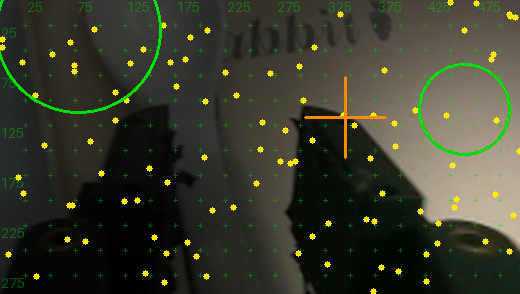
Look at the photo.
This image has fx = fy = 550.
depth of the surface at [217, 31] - 6.9 inches
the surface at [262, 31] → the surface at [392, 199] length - 4.9 inches
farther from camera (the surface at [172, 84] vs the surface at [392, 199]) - The surface at [172, 84]
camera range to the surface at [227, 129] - 6.6 inches
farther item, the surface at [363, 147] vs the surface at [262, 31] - The surface at [262, 31]
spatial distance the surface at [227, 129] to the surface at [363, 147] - 3.1 inches
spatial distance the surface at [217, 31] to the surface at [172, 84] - 1.0 inches
